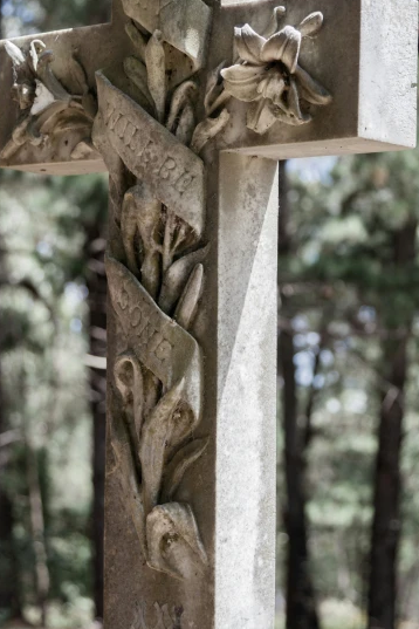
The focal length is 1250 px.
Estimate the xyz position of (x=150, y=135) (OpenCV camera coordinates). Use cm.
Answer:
(-15, -46, 319)

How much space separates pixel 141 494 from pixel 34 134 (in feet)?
3.74

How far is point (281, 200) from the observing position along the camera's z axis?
11.5 m

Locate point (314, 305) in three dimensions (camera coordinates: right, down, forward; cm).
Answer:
(91, -8, 1086)

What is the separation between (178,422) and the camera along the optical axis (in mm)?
3128

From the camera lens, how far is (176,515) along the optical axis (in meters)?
3.07

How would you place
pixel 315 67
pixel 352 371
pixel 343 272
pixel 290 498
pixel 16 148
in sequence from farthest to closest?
pixel 352 371
pixel 290 498
pixel 343 272
pixel 16 148
pixel 315 67

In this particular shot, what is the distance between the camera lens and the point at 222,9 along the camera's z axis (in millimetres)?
3187

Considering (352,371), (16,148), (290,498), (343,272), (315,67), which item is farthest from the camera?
(352,371)

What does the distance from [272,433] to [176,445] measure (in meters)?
0.28

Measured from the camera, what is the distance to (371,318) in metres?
11.0

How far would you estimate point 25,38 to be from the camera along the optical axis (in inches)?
149

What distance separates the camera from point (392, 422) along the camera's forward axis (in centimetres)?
1305

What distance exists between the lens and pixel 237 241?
3161mm

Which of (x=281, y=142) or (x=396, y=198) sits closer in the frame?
(x=281, y=142)

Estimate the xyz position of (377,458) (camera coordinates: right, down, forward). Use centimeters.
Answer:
(177, 152, 1325)

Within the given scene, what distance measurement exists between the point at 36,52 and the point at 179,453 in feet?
4.36

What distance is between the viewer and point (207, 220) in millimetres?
3138

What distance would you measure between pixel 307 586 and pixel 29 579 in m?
3.69

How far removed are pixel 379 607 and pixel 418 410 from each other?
2.61 metres

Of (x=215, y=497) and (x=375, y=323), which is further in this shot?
(x=375, y=323)

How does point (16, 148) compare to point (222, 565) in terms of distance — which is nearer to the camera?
point (222, 565)

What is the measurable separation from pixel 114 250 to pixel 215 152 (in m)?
0.41
